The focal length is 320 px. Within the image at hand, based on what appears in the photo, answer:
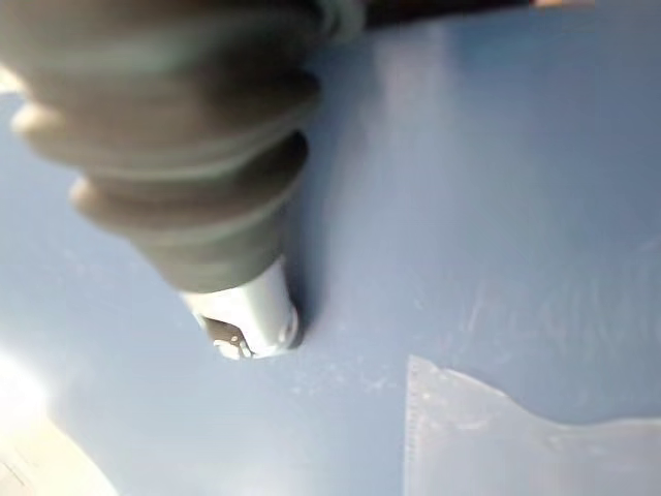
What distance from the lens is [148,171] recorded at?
0.080 meters

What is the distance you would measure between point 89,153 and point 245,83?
1.61 inches

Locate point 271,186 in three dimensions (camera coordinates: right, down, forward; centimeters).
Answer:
(-1.3, -2.2, 9.4)

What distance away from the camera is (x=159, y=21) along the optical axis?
0.192 feet

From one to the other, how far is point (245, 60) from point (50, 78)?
0.040m

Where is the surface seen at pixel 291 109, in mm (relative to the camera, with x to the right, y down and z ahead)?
(-6, -39, 82)

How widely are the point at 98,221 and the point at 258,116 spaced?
5.7 cm

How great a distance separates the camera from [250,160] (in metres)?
0.087

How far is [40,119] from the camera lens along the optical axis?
0.251ft

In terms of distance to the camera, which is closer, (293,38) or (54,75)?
(54,75)

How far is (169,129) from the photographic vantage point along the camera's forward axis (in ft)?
0.239

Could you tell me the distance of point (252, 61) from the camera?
0.236 ft

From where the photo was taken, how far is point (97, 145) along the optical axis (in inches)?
3.02

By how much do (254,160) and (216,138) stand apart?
16mm

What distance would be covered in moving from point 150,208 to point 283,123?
4.4cm

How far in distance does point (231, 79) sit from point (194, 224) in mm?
38

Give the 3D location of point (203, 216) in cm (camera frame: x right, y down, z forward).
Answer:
(-3.1, -1.3, 9.1)

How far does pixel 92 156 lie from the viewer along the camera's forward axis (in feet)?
0.257

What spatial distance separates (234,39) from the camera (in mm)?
66

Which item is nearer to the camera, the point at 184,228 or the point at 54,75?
the point at 54,75
